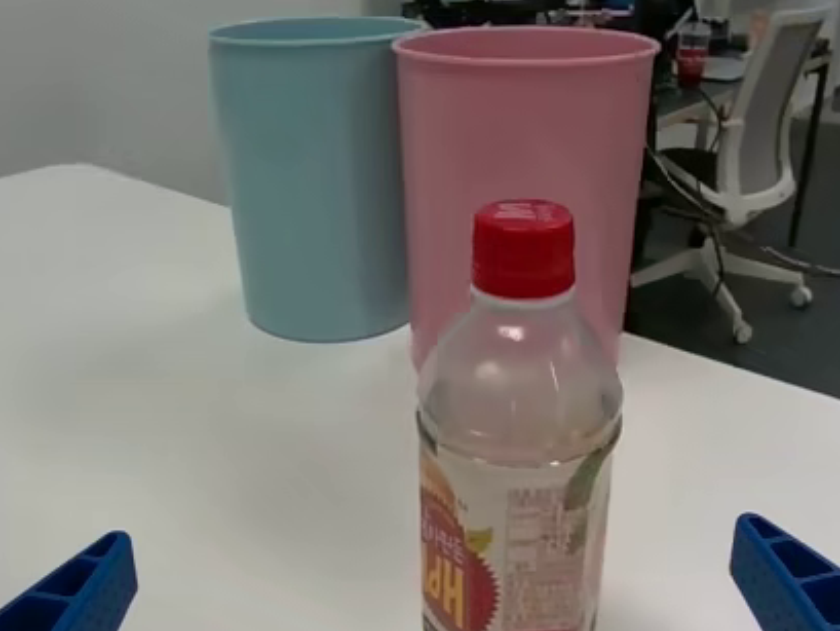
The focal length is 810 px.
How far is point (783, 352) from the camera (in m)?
2.288
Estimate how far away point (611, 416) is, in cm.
25.2
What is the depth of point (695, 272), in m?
2.572
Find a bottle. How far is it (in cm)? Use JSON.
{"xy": [518, 498], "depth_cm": 24.8}
